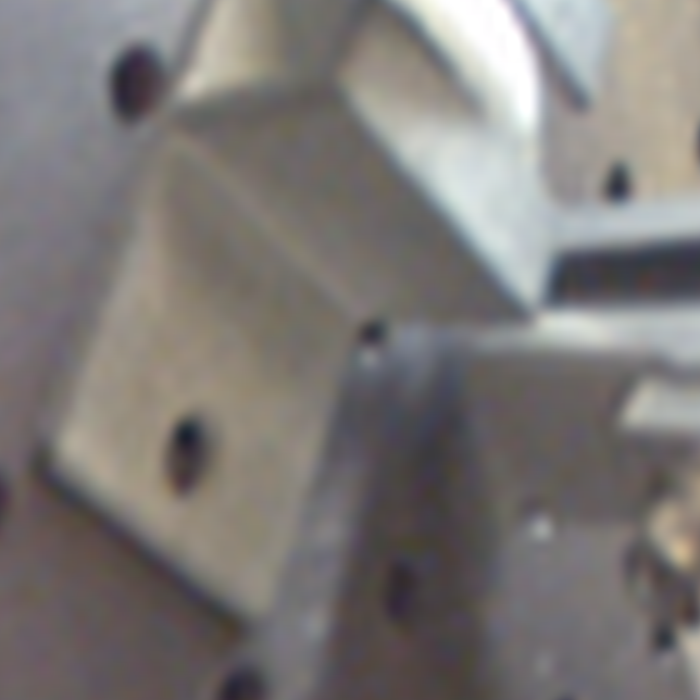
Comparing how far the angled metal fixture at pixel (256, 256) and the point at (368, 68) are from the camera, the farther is the angled metal fixture at pixel (256, 256).
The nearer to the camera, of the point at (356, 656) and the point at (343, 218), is the point at (343, 218).
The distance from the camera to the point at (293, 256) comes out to 5.3 in.
